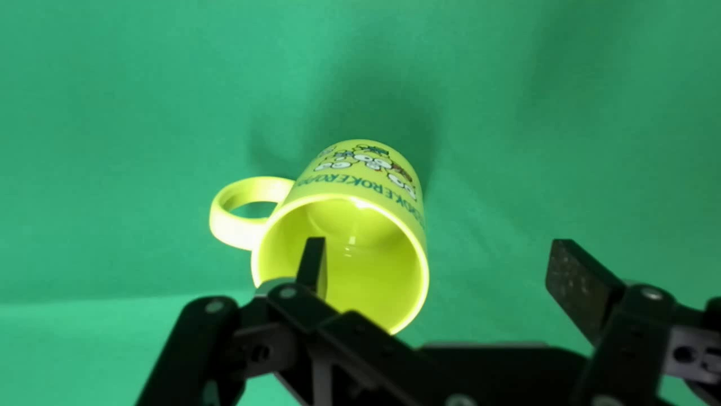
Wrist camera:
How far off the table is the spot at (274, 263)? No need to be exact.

8 cm

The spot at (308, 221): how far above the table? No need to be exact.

2 cm

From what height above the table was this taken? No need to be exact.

26 cm

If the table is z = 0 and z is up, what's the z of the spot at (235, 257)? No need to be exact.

0 cm

